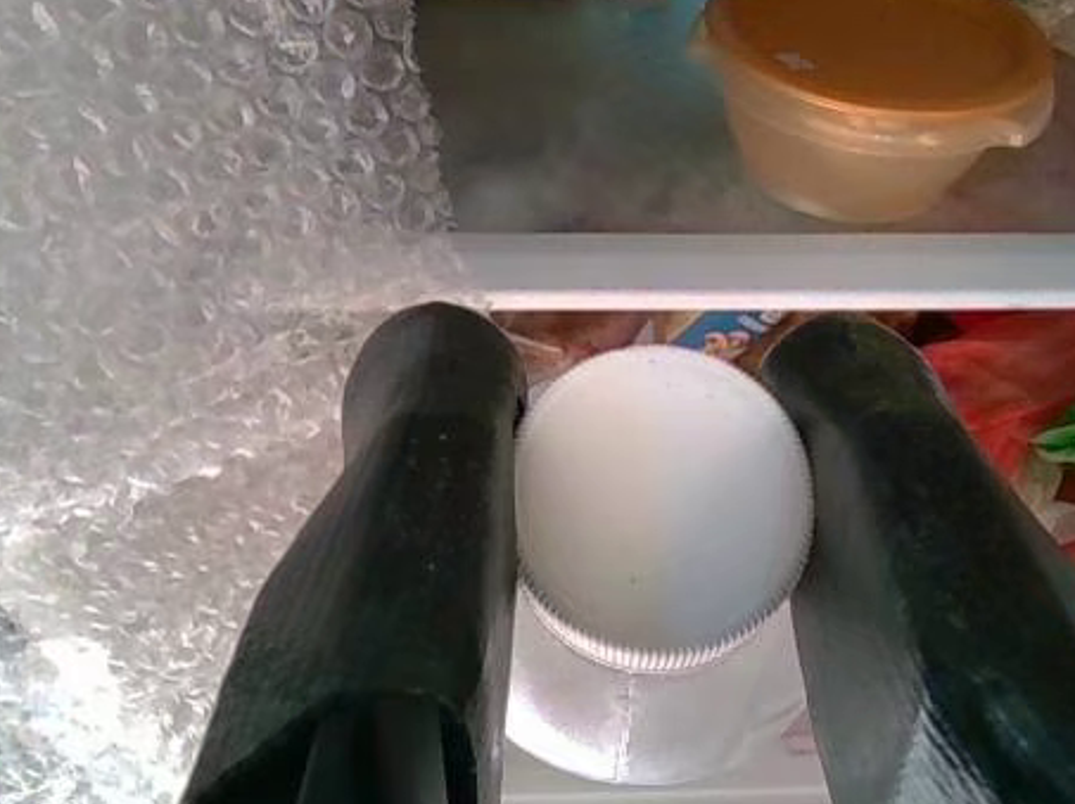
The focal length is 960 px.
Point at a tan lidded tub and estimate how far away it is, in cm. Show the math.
Pixel: (869, 77)
Opposite edges: (722, 90), (1054, 90)
Span in pixels = 1054 − 722 = 332 px
Physical span ≈ 11.9 cm
Distance = focal length × physical span / span in pixels = 960 × 11.9 / 332 = 34.4 cm
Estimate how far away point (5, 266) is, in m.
0.169
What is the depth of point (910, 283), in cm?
35.3
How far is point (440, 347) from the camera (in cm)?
9.3
